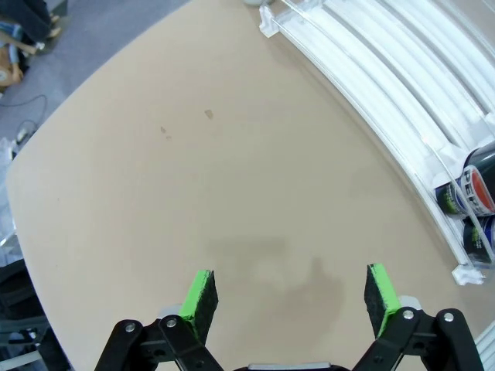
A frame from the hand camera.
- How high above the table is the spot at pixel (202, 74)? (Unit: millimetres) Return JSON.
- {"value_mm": 0}
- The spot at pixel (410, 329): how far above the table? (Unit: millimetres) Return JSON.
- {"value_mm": 185}
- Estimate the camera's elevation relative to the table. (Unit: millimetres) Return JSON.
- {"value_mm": 280}
